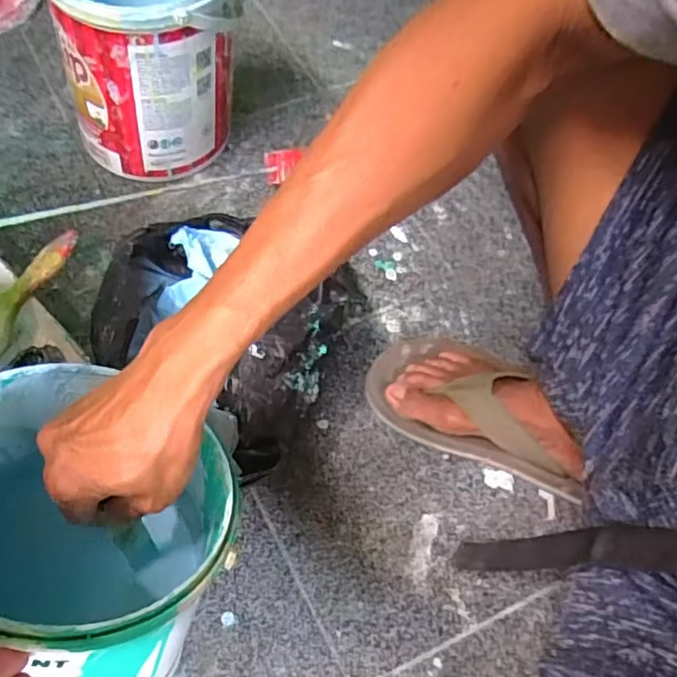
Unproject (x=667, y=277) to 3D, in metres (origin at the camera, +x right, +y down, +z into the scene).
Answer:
(0.177, -0.027, 0.376)

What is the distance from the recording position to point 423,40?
281 mm

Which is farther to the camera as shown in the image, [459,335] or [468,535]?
[459,335]

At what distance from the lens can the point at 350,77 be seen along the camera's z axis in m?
0.818

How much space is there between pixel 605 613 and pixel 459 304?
0.362 meters

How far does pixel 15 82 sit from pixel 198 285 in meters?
0.451

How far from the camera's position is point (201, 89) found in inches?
23.87

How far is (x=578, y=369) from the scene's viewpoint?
1.383 feet

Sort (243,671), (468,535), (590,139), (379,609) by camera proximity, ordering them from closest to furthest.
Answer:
(590,139) → (243,671) → (379,609) → (468,535)

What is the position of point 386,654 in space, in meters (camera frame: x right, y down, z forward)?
(0.039, 0.266, 0.463)

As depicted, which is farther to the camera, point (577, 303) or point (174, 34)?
point (174, 34)

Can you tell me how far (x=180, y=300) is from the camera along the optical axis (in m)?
0.504

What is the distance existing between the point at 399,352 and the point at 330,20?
51.9 cm

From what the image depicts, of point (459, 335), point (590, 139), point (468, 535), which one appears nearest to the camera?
point (590, 139)

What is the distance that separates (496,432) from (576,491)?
0.092 meters

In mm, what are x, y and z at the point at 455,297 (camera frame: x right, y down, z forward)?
(116, -35, 667)

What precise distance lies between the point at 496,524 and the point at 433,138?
38.0cm

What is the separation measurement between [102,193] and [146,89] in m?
0.134

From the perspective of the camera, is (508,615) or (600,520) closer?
(600,520)

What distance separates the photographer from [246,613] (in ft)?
1.493

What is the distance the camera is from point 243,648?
1.443ft

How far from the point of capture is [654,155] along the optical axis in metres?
0.363

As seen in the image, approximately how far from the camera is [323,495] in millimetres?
523
